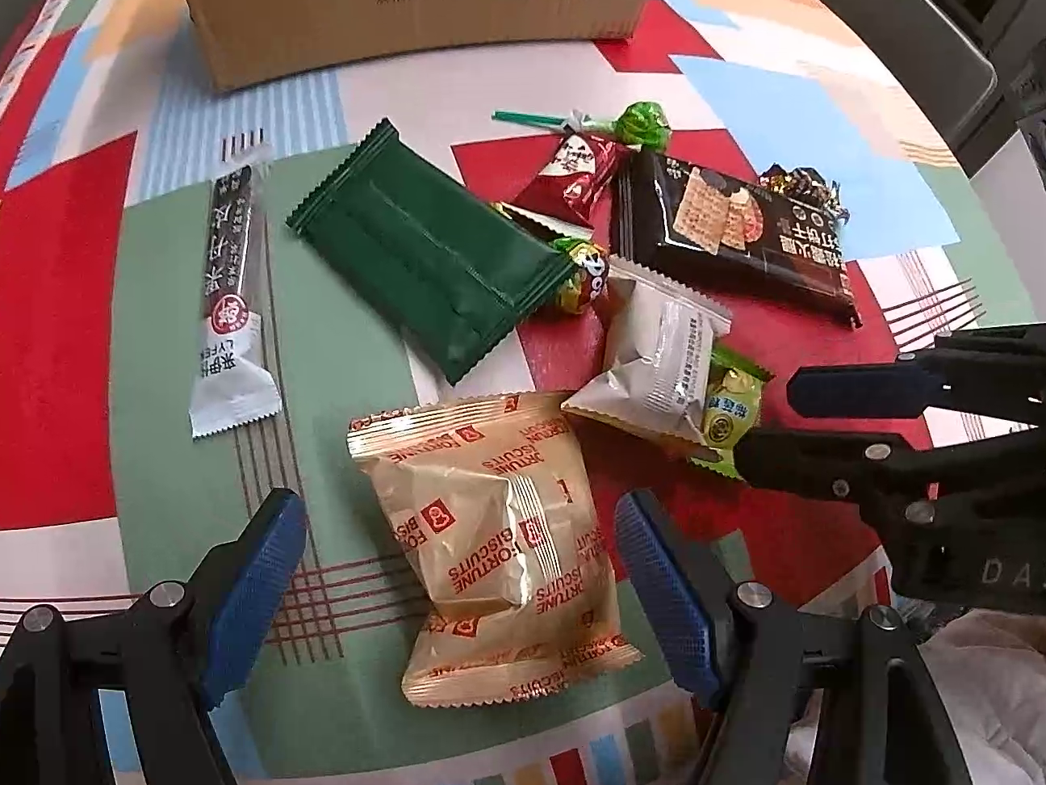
Prompt: A bar sliding in from the right side of the image would reach which one last, the long stick packet seen at (x=232, y=286) or the dark green packet seen at (x=426, y=245)?
Response: the long stick packet

Prompt: A crop window is centered on the long stick packet seen at (x=232, y=286). To re-center it on the dark green packet seen at (x=426, y=245), which way should it slide, left or right?
Response: right

